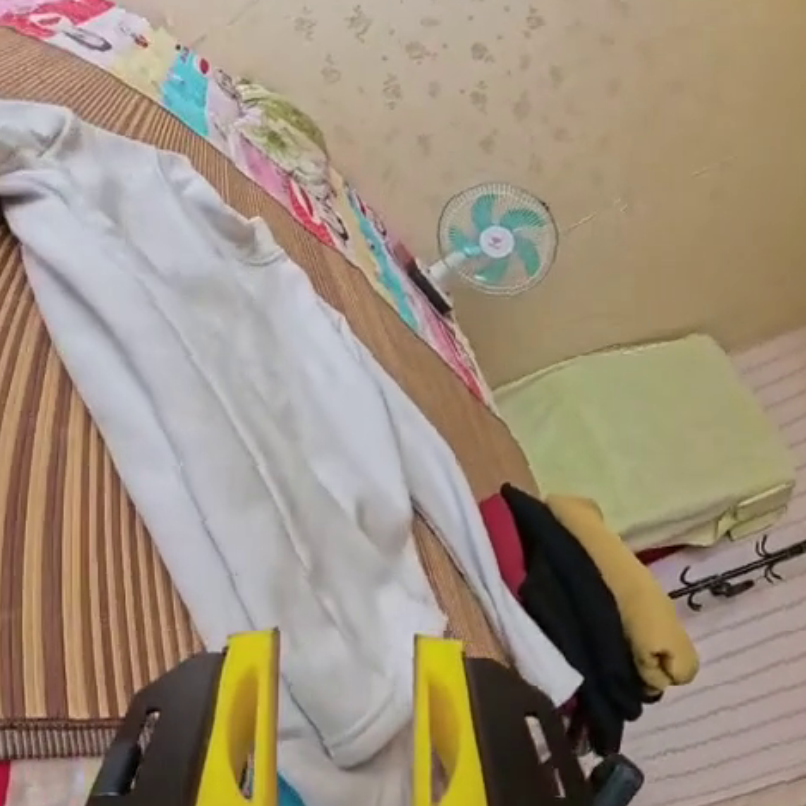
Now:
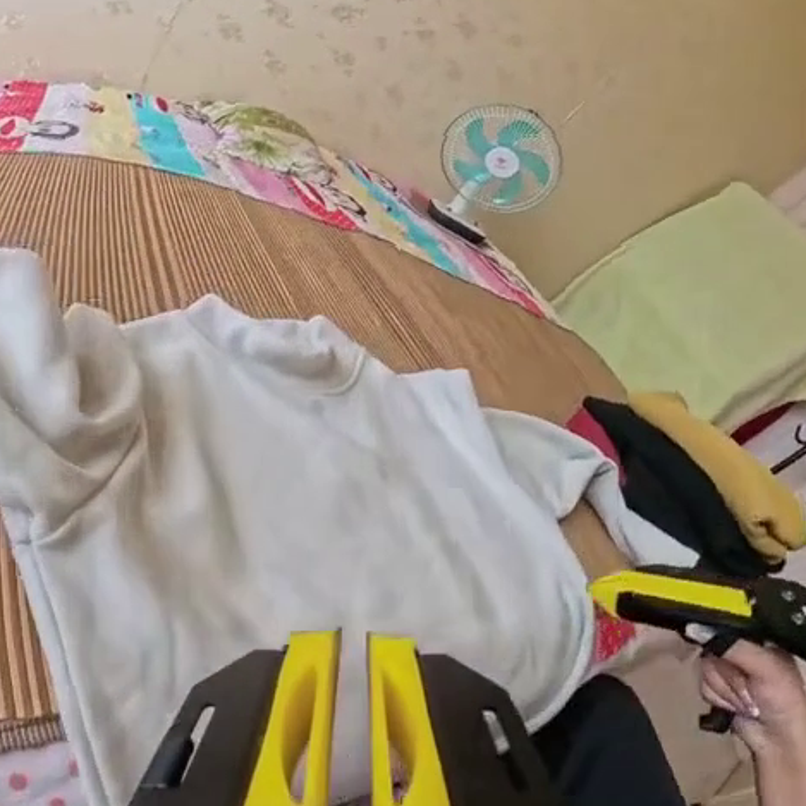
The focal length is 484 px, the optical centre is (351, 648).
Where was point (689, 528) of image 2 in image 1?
[581, 646]
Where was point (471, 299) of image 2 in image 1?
[420, 356]
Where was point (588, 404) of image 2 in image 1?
[505, 491]
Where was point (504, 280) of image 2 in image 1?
[455, 353]
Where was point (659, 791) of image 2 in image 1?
out of view
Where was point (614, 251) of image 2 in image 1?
[564, 364]
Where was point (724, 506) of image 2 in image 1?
[621, 628]
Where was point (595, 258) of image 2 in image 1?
[544, 365]
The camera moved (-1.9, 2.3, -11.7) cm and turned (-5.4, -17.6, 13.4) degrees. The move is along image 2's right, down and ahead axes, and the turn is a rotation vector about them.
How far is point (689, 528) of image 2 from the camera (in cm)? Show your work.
Same point in image 1: (581, 646)
Lens distortion: too large to triangulate
Depth ≈ 74.3 cm
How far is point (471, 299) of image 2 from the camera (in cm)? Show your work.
Same point in image 1: (420, 356)
Lens distortion: too large to triangulate
Depth ≈ 102.8 cm
